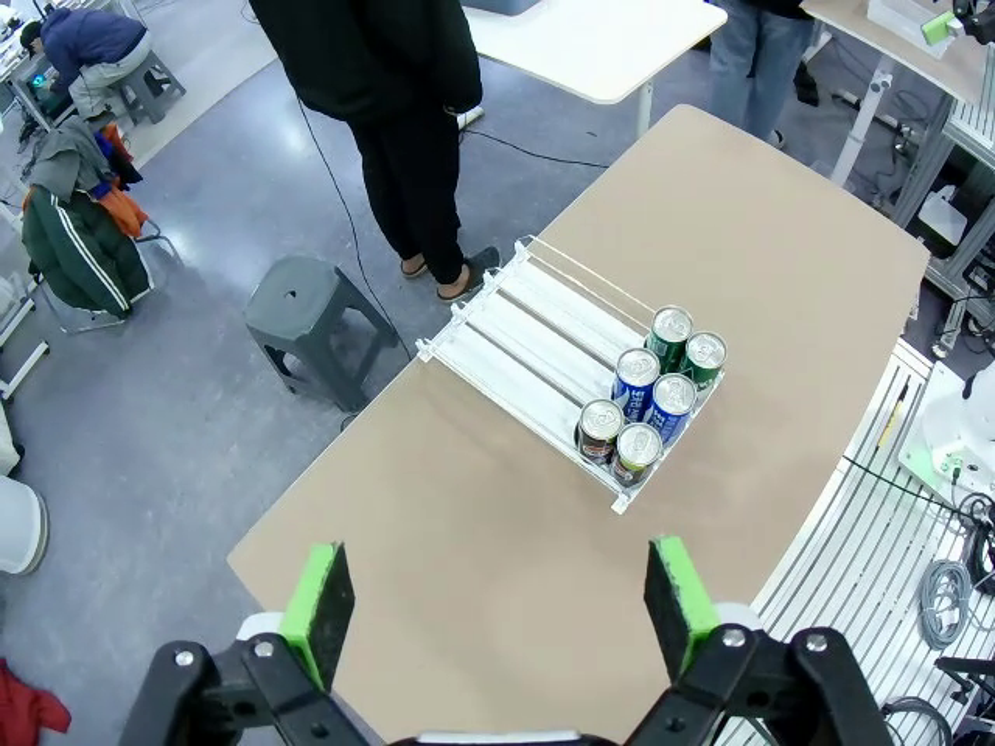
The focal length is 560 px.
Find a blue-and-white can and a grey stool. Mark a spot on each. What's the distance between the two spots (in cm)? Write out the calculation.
Blue-and-white can: pixel (675, 392), depth ≈ 62.4 cm
Grey stool: pixel (299, 303), depth ≈ 148.7 cm
Difference across the image ≈ 79.6 cm
Depth difference = 148.7 - 62.4 = 86.3 cm
Total distance = √(difference across the image² + depth difference²) = √(79.6² + 86.3²) = 117.4 cm
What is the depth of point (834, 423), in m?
0.72
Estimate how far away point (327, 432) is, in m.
1.79
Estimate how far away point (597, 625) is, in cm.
65.6
